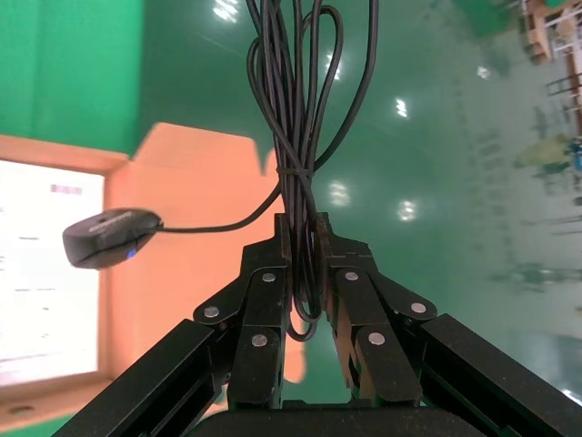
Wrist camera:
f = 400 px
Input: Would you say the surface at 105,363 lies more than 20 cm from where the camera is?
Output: yes
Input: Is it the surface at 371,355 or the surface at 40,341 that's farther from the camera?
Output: surface at 40,341
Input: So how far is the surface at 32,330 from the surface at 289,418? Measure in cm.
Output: 41.4
